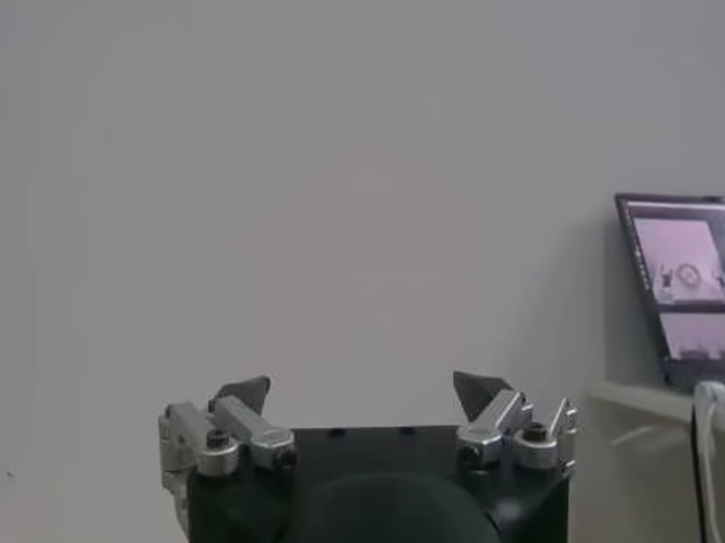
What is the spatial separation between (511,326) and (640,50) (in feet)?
1.42

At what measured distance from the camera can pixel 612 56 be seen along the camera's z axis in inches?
26.85

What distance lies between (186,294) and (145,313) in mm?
52

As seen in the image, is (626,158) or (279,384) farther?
(626,158)

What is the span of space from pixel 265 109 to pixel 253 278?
20.6 cm

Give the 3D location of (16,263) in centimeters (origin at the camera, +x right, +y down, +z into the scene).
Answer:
(-39.3, -0.9, 53.8)

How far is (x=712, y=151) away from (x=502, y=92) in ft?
1.07

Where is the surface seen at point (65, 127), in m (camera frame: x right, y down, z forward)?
(-0.344, -0.167, 0.553)

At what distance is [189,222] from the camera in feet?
1.88

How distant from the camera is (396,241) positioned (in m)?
0.62

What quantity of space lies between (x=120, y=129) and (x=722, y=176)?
816 mm

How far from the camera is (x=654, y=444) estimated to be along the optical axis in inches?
21.61

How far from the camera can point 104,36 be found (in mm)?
565

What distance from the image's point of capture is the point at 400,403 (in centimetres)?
60.9

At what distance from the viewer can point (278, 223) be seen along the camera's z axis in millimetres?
591

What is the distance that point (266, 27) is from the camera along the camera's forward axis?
59.7cm

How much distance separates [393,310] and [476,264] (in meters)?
0.12

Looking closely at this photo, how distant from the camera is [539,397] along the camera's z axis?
2.100 ft

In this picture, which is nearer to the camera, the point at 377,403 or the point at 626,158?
the point at 377,403

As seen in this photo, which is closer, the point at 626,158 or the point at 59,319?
the point at 59,319

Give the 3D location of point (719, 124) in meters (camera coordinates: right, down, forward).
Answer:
(0.514, -0.211, 0.711)
